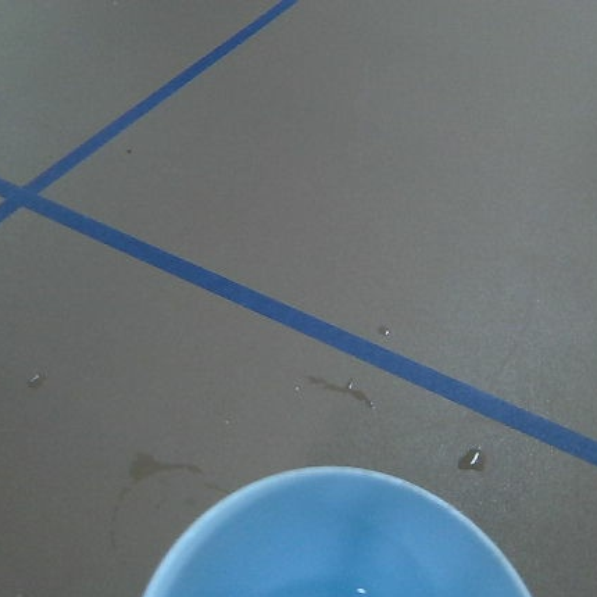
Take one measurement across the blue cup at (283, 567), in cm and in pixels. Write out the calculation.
Actual span ≈ 6.8 cm
Endpoints: (158, 567), (511, 567)
Apparent span = 511 − 158 = 353 px
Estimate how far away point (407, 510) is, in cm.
13.6
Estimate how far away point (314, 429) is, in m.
0.237
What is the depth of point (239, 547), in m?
0.145
